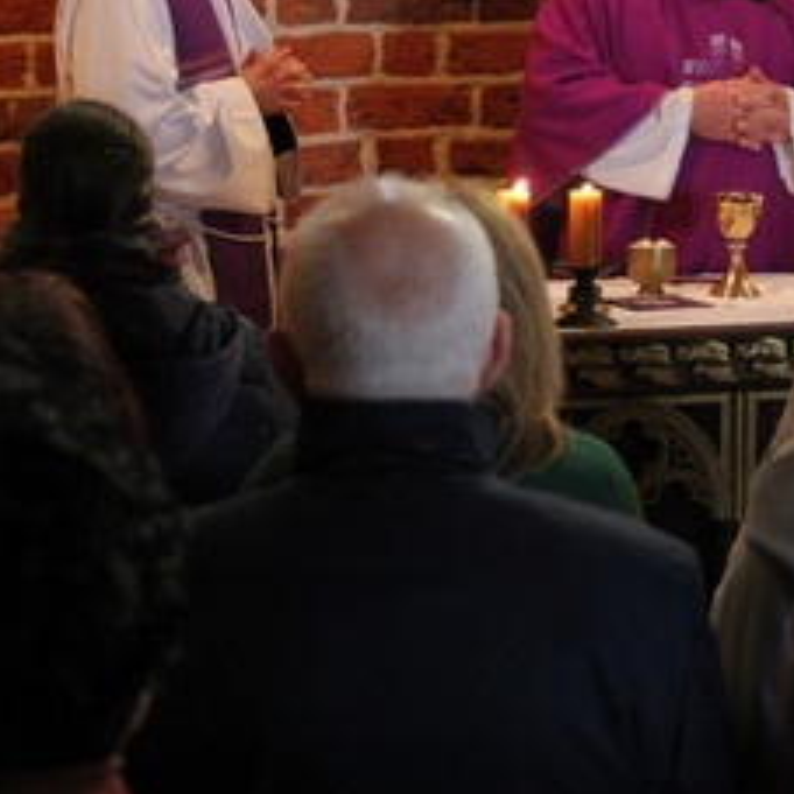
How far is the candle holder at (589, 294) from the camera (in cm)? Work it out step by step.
Endpoints: (586, 266), (586, 328)
Real size ≈ 10.7 cm
Size in the image = 328 - 266 = 62 px
Focal length ≈ 2820 px
Distance from the camera = focal length * real size / size in the image = 2820 * 10.7 / 62 = 486.7 cm
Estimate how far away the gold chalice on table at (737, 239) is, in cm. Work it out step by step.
Endpoints: (739, 191), (736, 299)
Real size ≈ 19.8 cm
Size in the image = sqrt((739 - 736)^2 + (299 - 191)^2) = 108 px
Distance from the camera = focal length * real size / size in the image = 2820 * 19.8 / 108 = 517.0 cm
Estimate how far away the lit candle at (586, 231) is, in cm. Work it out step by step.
Endpoints: (584, 181), (583, 269)
Real size ≈ 15.4 cm
Size in the image = sqrt((584 - 583)^2 + (269 - 181)^2) = 88 px
Distance from the camera = focal length * real size / size in the image = 2820 * 15.4 / 88 = 493.5 cm
